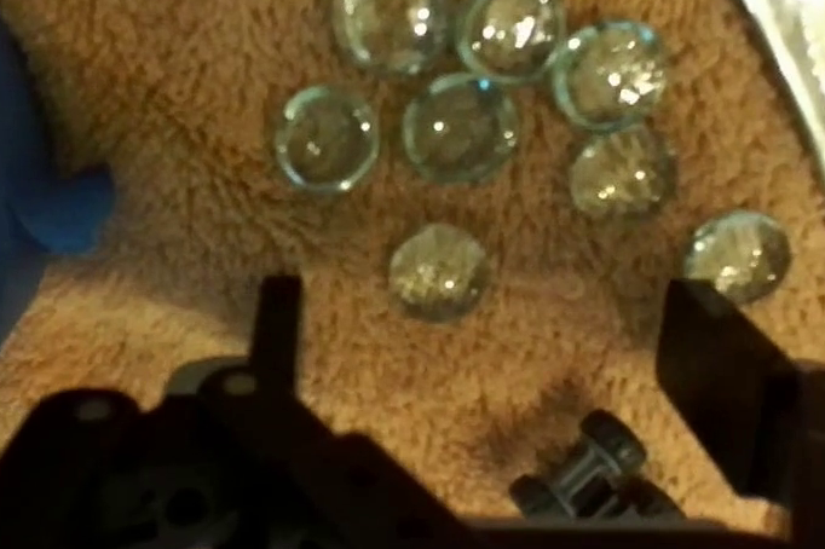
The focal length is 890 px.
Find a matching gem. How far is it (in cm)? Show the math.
Location: (737, 255)
Opposite edges: (696, 231), (785, 275)
Span in pixels = sqrt((785 - 696)^2 + (275 - 231)^2) = 99 px
Actual span: about 1.9 cm
Distance from the camera = focal length * actual span / span in pixels = 890 * 1.9 / 99 = 17.1 cm
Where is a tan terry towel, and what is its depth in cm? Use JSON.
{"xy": [167, 34], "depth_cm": 14.9}
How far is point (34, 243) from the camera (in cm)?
15.0
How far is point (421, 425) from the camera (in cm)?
17.6
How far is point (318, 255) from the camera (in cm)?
16.3
